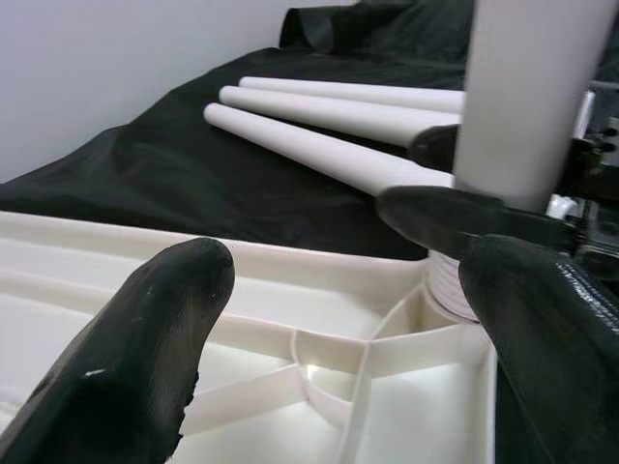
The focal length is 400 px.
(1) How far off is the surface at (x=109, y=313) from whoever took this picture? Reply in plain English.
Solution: From the viewpoint of this photo, the surface at (x=109, y=313) is 2.5 inches away.
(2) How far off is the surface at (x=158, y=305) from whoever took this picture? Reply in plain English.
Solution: From the viewpoint of this photo, the surface at (x=158, y=305) is 2.7 inches away.
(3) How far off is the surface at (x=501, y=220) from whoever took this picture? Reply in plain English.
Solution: From the viewpoint of this photo, the surface at (x=501, y=220) is 5.4 inches away.
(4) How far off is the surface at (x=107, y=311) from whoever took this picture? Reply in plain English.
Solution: From the viewpoint of this photo, the surface at (x=107, y=311) is 2.5 inches away.
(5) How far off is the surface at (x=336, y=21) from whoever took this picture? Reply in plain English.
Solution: From the viewpoint of this photo, the surface at (x=336, y=21) is 22.8 inches away.
